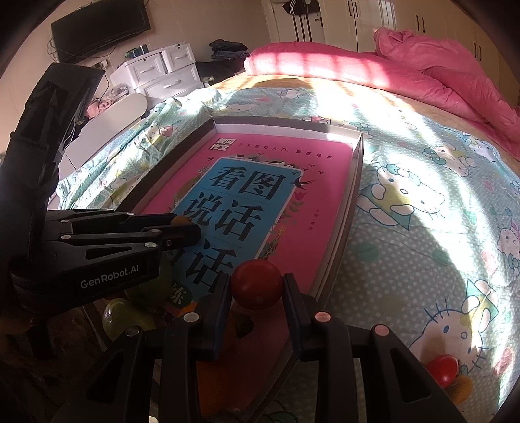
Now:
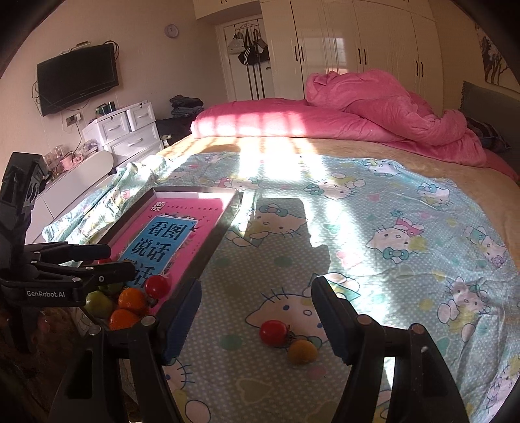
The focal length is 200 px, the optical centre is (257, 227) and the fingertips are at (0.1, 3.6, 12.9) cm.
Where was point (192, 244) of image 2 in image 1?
[305, 212]
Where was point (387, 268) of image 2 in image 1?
[512, 280]
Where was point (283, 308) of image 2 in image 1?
[443, 331]
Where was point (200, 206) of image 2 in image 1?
[300, 149]
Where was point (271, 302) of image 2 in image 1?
[435, 322]
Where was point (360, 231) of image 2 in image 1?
[490, 226]
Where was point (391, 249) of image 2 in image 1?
[512, 257]
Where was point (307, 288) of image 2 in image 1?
[465, 301]
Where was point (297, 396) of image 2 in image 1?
out of view
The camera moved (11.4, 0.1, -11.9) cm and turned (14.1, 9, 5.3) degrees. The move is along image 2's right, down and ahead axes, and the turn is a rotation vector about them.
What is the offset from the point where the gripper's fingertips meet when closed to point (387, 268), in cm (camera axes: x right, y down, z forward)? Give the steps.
Match in image 1: (512, 280)
Lens distortion: too large to triangulate
Depth ~ 21.4 cm
Right of the camera ~ 16.7 cm
Down from the camera ~ 5.3 cm
From the fingertips = (right, down, depth) - fingertips = (16.7, 5.3, 21.4) - (0.1, 3.6, 12.9) = (16.6, 1.7, 8.5) cm
Between the fingers? no
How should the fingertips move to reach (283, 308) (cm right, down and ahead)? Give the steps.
Match in image 1: (443, 331)
Lens distortion: too large to triangulate
Depth ~ 20.7 cm
Right of the camera ~ 2.8 cm
Down from the camera ~ 9.0 cm
From the fingertips = (right, down, depth) - fingertips = (2.8, 9.0, 20.7) - (0.1, 3.6, 12.9) = (2.7, 5.4, 7.8) cm
Between the fingers? no
